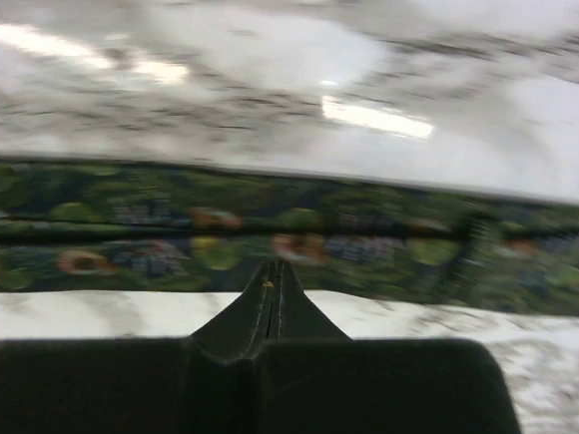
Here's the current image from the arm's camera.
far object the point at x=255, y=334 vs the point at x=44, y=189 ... The point at x=44, y=189.
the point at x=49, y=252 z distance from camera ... 16.0 centimetres.
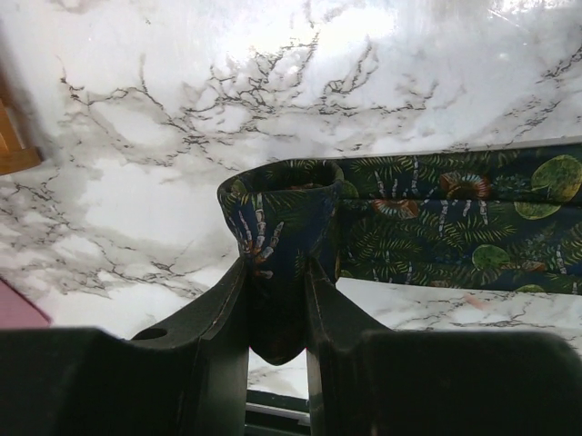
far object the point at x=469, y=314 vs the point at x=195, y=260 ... The point at x=195, y=260.
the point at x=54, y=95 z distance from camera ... 20.5 centimetres.
